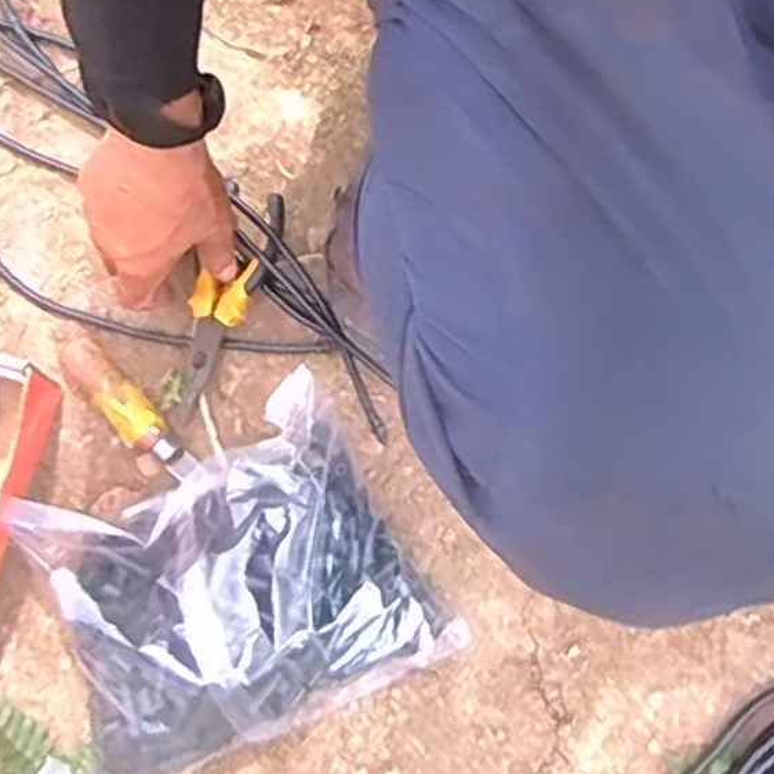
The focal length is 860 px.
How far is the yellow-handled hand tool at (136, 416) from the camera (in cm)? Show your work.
Opposite edges: (59, 337), (188, 476)
Actual size across the line of sight ≈ 12.0 cm
Apparent size = √((188 − 59)² + (476 − 337)²) = 190 px
Depth = focal length × actual size ÷ apparent size = 860 × 12.0 ÷ 190 = 54.3 cm
